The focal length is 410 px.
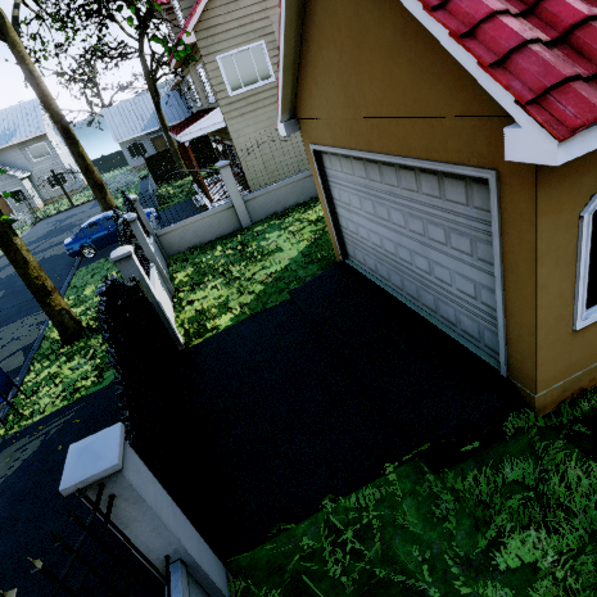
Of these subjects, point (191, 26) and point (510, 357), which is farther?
point (191, 26)

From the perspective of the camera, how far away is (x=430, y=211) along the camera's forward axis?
17.7 ft

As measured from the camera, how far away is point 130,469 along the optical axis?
10.5ft

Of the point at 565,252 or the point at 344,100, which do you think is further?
the point at 344,100

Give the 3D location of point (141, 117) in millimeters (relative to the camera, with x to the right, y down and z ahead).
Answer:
(-17147, -19703, 47429)

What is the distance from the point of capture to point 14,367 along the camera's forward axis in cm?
1166

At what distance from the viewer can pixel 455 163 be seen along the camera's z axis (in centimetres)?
438

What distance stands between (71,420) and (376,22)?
8.47m

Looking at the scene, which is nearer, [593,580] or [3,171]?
[593,580]

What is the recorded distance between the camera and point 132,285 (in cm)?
758

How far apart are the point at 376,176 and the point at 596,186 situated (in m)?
3.24

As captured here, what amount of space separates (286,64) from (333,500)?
6.79m

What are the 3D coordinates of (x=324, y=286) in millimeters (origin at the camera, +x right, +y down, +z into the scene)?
(571, -224, 8971)

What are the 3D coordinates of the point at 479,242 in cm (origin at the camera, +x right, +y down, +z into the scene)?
(206, -63, 468)

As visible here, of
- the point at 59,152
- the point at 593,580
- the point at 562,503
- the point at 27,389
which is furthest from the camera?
the point at 59,152

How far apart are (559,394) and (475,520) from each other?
6.32ft

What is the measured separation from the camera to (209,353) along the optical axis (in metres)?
8.66

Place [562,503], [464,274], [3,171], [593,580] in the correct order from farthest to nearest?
[464,274] → [3,171] → [562,503] → [593,580]

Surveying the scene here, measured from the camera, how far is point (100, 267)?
58.2ft

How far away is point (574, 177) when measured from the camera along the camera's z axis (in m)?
3.60

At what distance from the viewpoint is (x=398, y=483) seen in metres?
4.64

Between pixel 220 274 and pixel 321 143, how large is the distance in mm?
5770

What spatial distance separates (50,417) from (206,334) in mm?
3608
